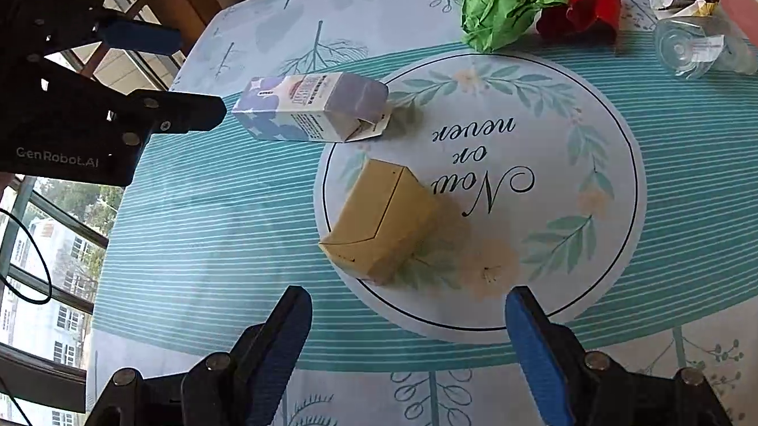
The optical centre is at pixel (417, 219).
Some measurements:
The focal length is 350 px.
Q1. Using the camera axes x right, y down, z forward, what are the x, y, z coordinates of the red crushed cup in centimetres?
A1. [12.5, -13.9, 20.5]

